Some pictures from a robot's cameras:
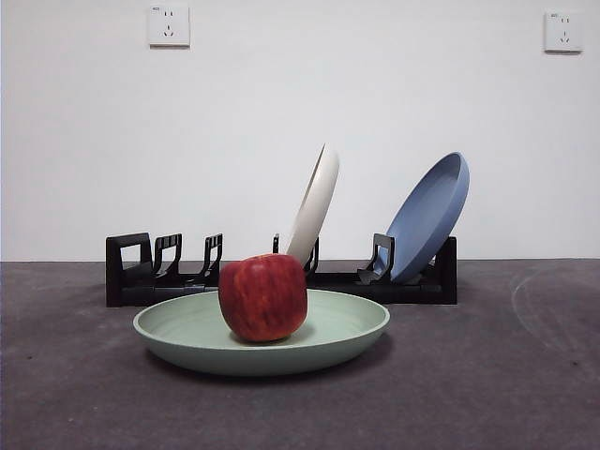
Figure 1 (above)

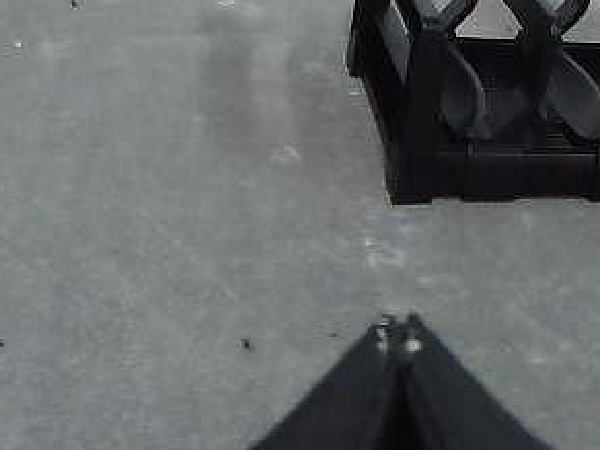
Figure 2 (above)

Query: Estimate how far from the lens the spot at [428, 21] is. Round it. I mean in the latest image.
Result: 32 cm
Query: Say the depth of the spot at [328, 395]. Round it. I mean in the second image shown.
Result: 11 cm
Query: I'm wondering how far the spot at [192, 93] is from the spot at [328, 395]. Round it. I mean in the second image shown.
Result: 32 cm
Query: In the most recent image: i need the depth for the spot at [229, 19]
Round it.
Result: 48 cm
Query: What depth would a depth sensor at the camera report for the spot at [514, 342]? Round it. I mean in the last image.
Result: 31 cm
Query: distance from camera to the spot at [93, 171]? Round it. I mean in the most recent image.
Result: 36 cm
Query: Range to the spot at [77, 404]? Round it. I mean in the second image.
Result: 27 cm
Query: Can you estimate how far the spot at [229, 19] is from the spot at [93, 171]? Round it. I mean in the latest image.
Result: 15 cm
